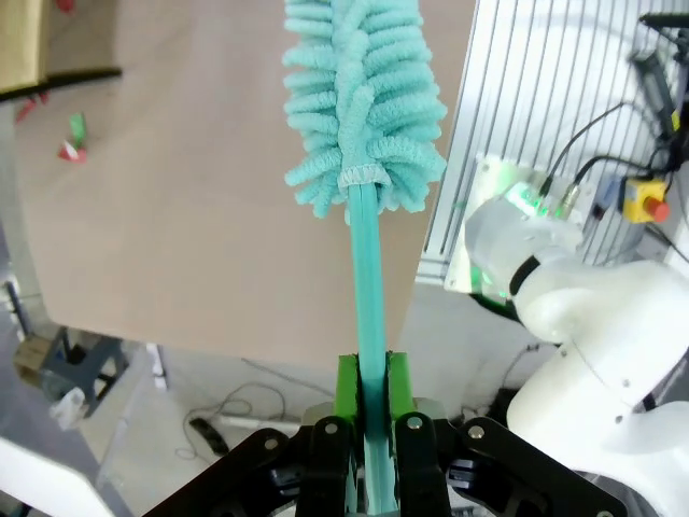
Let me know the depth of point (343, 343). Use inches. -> 22.4 in
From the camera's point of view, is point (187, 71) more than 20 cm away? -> yes
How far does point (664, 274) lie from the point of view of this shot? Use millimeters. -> 287 mm
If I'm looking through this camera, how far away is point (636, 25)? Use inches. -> 17.7 in
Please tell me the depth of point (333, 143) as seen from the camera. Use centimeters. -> 13.3 cm
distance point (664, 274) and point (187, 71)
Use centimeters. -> 54.0 cm
